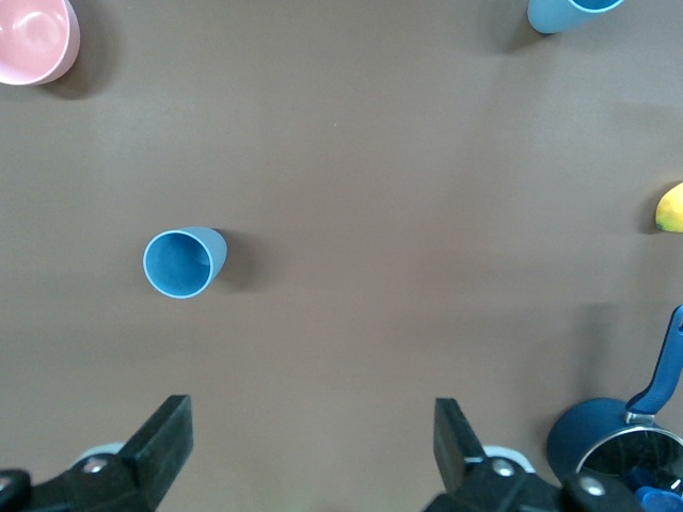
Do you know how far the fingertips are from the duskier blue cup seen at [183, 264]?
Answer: 42 cm.
